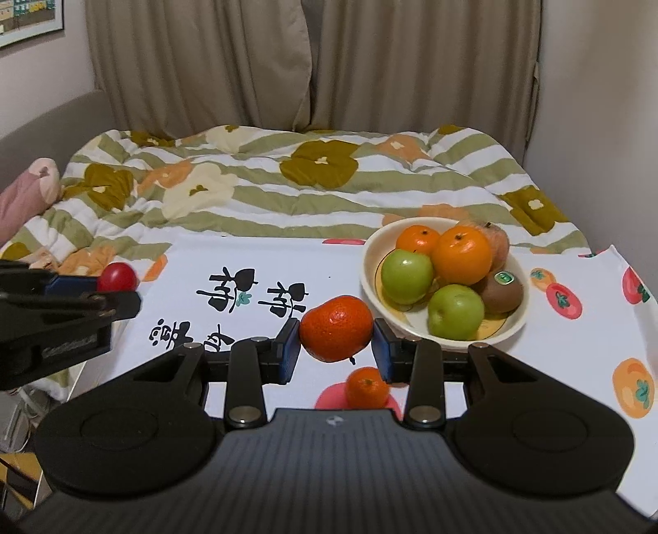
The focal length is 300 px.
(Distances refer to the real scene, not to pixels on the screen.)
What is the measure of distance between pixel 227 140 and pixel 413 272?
1140mm

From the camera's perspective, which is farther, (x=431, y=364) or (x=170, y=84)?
(x=170, y=84)

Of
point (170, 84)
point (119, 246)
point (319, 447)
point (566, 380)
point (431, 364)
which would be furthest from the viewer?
point (170, 84)

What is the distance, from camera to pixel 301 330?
134 millimetres

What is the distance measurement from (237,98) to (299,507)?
4.736 ft

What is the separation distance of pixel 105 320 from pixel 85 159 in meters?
1.245

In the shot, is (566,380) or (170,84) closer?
(566,380)

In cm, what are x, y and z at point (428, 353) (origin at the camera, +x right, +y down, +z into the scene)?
(2.9, 3.1, 8.7)

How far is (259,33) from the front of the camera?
0.945 meters

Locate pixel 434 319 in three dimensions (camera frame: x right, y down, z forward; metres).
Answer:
(0.094, 0.062, 0.267)

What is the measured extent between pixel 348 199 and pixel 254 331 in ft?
1.960

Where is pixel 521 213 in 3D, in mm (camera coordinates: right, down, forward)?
(556, -115, 777)

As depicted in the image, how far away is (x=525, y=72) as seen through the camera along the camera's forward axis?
3.238ft

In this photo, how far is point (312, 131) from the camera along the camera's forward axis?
1.244 metres

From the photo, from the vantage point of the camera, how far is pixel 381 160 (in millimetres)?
886

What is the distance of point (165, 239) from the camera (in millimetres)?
728

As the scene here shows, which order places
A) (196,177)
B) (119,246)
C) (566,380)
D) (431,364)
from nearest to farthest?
(431,364)
(566,380)
(119,246)
(196,177)

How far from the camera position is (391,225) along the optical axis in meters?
0.373

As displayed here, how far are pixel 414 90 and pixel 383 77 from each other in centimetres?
14.8

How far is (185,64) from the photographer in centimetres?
107.8

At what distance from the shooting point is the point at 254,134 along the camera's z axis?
1148 millimetres

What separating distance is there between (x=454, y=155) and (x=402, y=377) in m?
1.111

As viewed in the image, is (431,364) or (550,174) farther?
(550,174)
